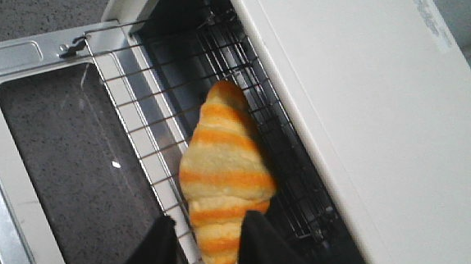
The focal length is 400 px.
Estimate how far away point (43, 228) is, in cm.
30.4
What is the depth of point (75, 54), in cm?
35.0
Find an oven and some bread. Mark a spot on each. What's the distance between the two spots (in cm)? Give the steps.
Oven: at (340, 52), depth ~ 27.0 cm
Bread: at (226, 178), depth ~ 29.3 cm
Offset across the image ~ 11.5 cm
Depth offset = 29.3 - 27.0 = 2.3 cm
Straight-line distance = sqrt(offset across the image**2 + depth offset**2) = sqrt(11.5**2 + 2.3**2) = 11.7 cm
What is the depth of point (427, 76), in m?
0.319
